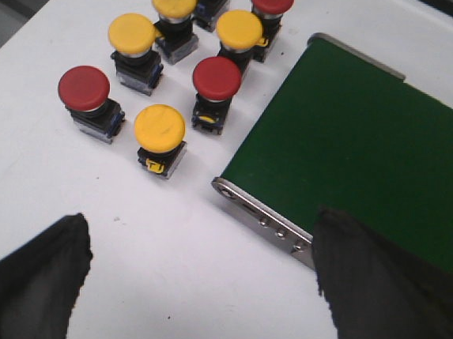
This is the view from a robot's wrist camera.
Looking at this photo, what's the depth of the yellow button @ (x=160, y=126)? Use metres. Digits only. 0.282
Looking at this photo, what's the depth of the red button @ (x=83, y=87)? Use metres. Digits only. 0.292
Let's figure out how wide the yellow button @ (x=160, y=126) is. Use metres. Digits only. 0.037
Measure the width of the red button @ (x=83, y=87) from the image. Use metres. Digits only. 0.037
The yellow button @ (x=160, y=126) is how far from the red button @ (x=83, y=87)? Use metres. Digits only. 0.067
